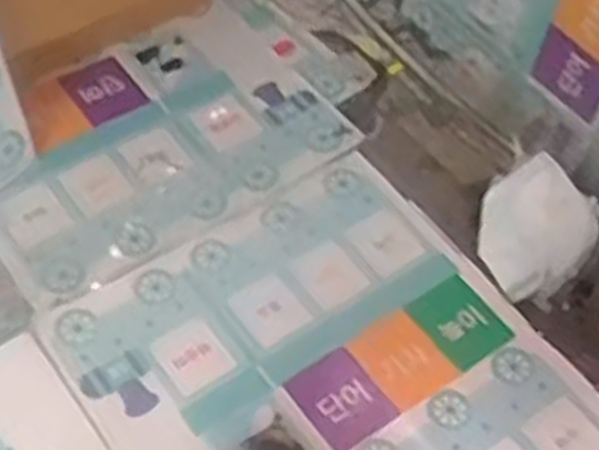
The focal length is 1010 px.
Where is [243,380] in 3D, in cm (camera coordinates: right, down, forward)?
(-5.1, 14.3, 92.1)

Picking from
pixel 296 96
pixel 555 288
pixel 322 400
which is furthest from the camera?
pixel 296 96

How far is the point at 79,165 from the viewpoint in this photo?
3.461ft

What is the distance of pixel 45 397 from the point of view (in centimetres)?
89.0

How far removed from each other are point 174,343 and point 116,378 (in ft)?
0.21

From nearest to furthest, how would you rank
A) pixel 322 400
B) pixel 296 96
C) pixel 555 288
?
pixel 322 400, pixel 555 288, pixel 296 96

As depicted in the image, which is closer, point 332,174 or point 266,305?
point 266,305

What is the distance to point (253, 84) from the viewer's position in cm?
114.8

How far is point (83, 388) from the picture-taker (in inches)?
35.32

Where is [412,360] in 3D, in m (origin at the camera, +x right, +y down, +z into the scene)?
(0.107, 0.128, 0.951)

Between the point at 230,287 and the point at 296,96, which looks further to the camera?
the point at 296,96

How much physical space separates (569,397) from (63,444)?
0.46 m

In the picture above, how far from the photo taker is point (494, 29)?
3.577ft

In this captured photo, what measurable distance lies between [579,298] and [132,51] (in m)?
0.57

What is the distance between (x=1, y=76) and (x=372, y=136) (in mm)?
397

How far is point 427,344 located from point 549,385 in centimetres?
11.9

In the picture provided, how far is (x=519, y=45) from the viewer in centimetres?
107.3

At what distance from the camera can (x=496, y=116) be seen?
1128 mm

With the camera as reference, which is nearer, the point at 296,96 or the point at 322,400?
the point at 322,400

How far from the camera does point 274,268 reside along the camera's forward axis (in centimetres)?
99.6

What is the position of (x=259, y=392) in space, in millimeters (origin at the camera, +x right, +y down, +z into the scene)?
(-36, 153, 915)

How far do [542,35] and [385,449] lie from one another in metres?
0.45

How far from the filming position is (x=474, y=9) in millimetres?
1096
